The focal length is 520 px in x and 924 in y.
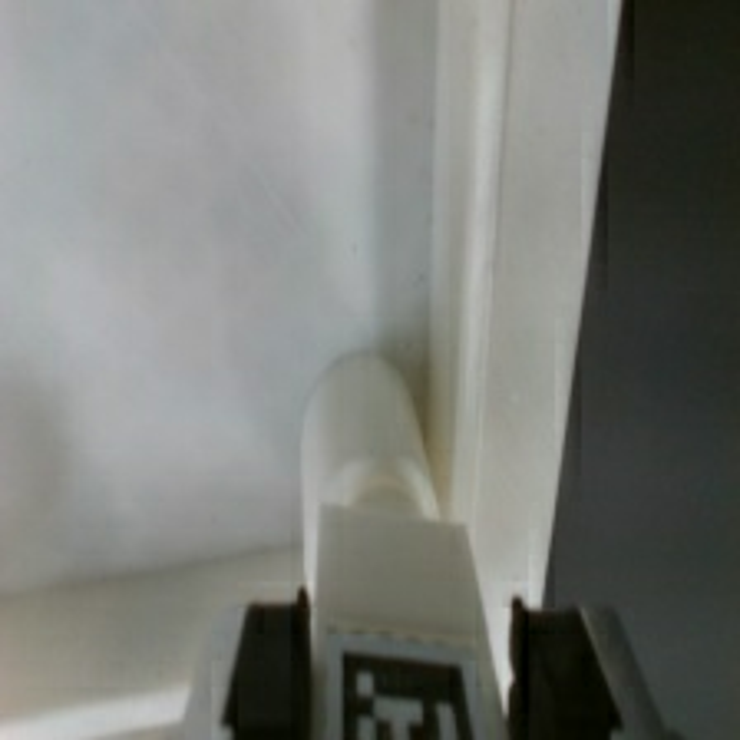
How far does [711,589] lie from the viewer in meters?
0.226

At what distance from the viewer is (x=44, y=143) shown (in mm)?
122

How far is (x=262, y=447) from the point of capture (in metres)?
0.143

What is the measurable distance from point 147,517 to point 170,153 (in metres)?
0.051

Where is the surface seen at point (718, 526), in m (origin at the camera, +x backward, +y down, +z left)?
(-0.213, 0.037, -0.140)

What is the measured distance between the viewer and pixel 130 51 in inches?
4.62

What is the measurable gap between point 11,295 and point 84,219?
0.026m

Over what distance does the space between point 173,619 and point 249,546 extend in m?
0.020

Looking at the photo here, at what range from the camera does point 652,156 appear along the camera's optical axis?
0.489 ft

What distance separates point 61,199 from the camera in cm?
12.7

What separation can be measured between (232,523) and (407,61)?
76 millimetres

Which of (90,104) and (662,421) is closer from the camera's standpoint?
(90,104)

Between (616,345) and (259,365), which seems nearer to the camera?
(259,365)

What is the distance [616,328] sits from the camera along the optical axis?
169 mm

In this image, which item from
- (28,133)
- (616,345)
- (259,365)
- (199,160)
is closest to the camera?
(199,160)

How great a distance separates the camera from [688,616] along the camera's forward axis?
0.231 m

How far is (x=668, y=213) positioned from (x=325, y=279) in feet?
0.339

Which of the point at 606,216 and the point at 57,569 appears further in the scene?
the point at 606,216

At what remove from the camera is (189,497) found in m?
0.121

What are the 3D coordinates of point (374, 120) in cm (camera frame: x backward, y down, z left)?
(-13.1, -3.4, 0.0)

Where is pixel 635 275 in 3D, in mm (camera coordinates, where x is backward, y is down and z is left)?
(-163, -15, -81)

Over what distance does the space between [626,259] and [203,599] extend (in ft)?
0.436

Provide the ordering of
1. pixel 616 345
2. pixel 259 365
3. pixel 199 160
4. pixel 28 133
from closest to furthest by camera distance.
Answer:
pixel 199 160, pixel 28 133, pixel 259 365, pixel 616 345
